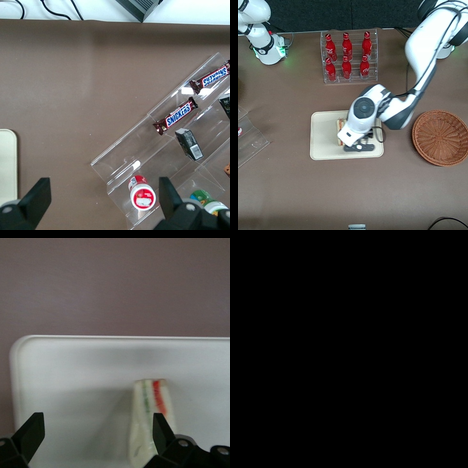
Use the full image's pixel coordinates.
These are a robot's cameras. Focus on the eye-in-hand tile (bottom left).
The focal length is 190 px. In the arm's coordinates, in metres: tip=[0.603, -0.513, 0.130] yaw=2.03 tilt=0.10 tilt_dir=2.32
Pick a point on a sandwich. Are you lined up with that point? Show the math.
Sandwich: pixel (149, 415)
Where the gripper would land: (97, 378)
Error right in the picture ≈ 0.066 m
Error up in the picture ≈ -0.040 m
Picture right, in the arm's axes = (cos(yaw), sin(yaw)) = (cos(2.03), sin(2.03)) = (-0.443, 0.896)
Picture up, in the arm's axes = (-sin(yaw), cos(yaw)) = (-0.896, -0.443)
Move = error right × picture right + error up × picture up = 0.066 × (-0.443, 0.896) + (-0.040) × (-0.896, -0.443) = (0.007, 0.077) m
New position = tip + move = (0.603, -0.513) + (0.007, 0.077) = (0.610, -0.436) m
Distance to move = √(0.007² + 0.077²) = 0.077 m
Lined up (within 0.02 m)? 0.077 ≥ 0.02, so no
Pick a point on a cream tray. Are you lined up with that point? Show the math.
Cream tray: pixel (79, 367)
Where the gripper would land: (97, 378)
Error right in the picture ≈ -0.027 m
Error up in the picture ≈ 0.018 m
Picture right, in the arm's axes = (cos(yaw), sin(yaw)) = (cos(2.03), sin(2.03)) = (-0.443, 0.896)
Picture up, in the arm's axes = (-sin(yaw), cos(yaw)) = (-0.896, -0.443)
Move = error right × picture right + error up × picture up = -0.027 × (-0.443, 0.896) + 0.018 × (-0.896, -0.443) = (-0.004, -0.032) m
New position = tip + move = (0.603, -0.513) + (-0.004, -0.032) = (0.599, -0.545) m
Distance to move = √((-0.004)² + (-0.032)²) = 0.032 m
Lined up (within 0.02 m)? 0.032 ≥ 0.02, so no
